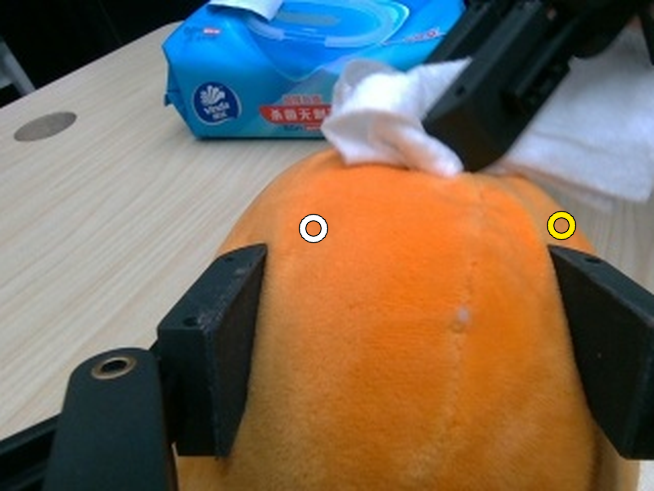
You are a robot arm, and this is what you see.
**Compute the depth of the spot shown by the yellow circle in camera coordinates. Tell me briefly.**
Its depth is about 9.8cm.

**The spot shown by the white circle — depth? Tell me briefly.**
Looks like 8.8cm.

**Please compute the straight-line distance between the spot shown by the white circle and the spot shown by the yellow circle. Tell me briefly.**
I'd say 5.7cm.

